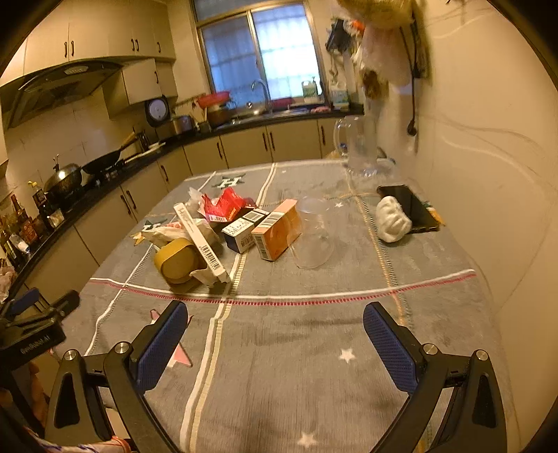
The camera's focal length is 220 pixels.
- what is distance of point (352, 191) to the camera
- Approximately 43.2 cm.
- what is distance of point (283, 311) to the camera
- Approximately 23.5 cm.
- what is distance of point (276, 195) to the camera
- Approximately 47.3 cm.
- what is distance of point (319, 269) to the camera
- Approximately 27.8 cm.
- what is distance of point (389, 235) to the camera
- Approximately 27.9 cm.
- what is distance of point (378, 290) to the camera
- Approximately 23.0 cm.
